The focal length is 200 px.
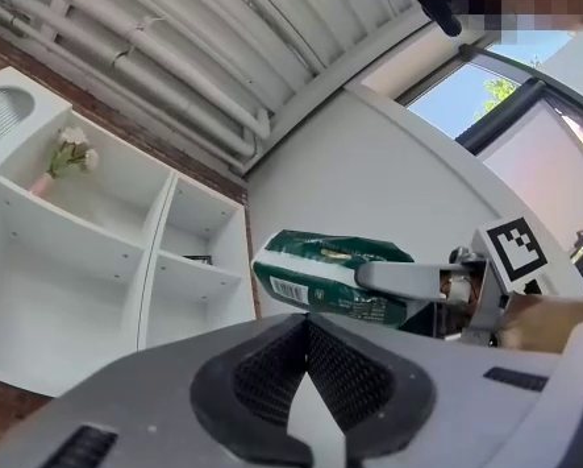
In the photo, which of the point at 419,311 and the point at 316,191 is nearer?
the point at 419,311

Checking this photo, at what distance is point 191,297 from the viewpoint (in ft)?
2.154

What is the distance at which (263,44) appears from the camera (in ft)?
3.434

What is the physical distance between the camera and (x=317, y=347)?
9.8cm

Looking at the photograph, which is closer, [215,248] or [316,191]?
[215,248]

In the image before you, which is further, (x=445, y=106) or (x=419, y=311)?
(x=445, y=106)

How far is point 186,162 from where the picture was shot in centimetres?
119.1

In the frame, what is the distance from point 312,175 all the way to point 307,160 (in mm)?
163

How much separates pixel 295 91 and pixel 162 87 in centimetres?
100.2

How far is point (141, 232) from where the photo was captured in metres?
0.667

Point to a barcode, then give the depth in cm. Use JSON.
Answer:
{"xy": [284, 293], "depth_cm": 21.3}

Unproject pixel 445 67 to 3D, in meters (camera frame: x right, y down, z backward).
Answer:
(1.287, -1.367, -1.042)

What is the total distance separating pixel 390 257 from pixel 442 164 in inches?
29.22

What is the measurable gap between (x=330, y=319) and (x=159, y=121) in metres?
1.474

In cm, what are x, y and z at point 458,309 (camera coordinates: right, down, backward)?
(15.3, 7.4, -14.6)

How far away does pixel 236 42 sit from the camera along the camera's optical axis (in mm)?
1001

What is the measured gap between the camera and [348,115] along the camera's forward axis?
1112mm

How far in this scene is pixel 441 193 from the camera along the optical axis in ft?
2.036
